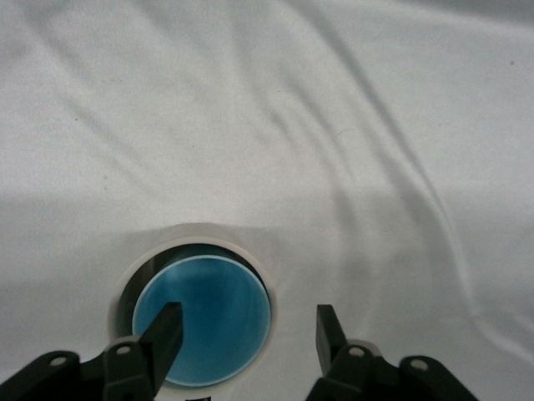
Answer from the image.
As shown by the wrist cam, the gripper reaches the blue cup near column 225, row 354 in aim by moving down.
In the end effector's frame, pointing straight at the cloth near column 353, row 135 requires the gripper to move up.
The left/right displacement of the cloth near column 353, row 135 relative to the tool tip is 8 cm to the right.
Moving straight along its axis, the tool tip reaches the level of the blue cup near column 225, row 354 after 3 cm.
